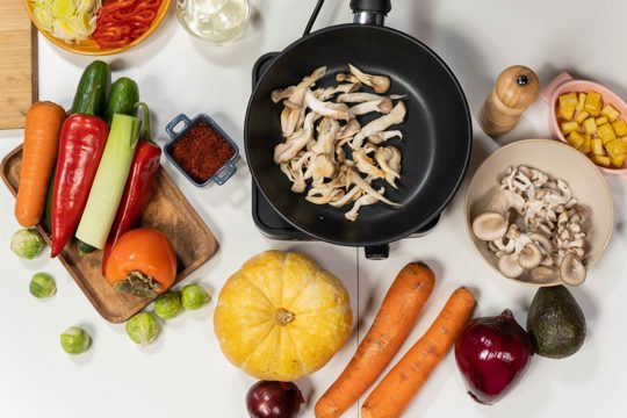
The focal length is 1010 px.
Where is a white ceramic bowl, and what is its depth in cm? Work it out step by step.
Position in the image: (557, 170)
Edge pixels: (473, 177), (612, 208)
Apparent size = √((612 − 473)² + (208 − 177)²) = 142 px
Physical size ≈ 17.5 cm
Distance from the camera = focal length × physical size / apparent size = 1010 × 17.5 / 142 = 124.5 cm
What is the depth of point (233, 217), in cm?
130.8
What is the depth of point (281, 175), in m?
1.258
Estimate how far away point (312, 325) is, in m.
1.215
